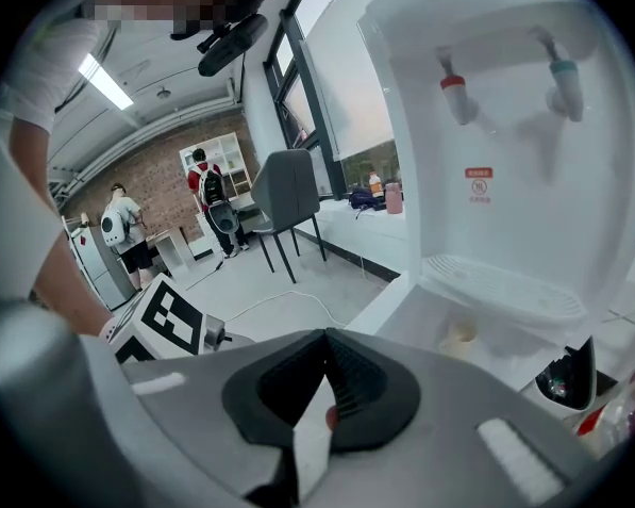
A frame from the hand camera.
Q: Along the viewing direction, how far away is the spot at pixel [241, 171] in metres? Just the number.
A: 2.51
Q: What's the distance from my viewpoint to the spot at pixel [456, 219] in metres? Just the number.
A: 0.17
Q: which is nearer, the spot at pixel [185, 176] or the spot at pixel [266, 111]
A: spot at pixel [266, 111]
